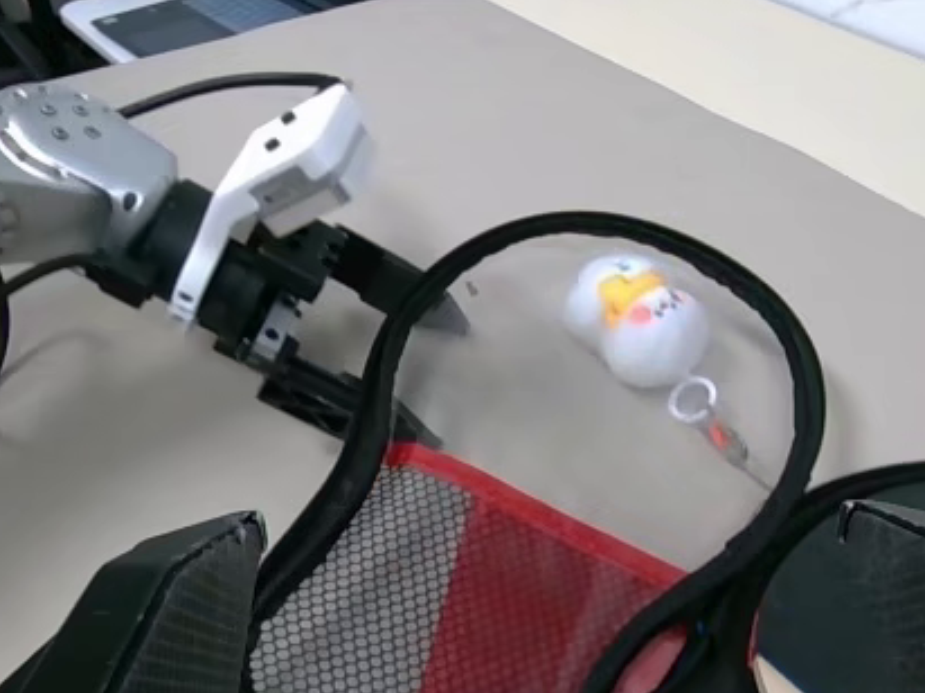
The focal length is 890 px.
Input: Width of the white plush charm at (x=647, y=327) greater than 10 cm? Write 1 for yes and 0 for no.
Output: 0
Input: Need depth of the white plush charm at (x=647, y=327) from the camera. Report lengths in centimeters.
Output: Close to 39.6 cm.
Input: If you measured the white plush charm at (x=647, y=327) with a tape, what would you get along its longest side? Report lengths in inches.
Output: It measures roughly 2.7 in.
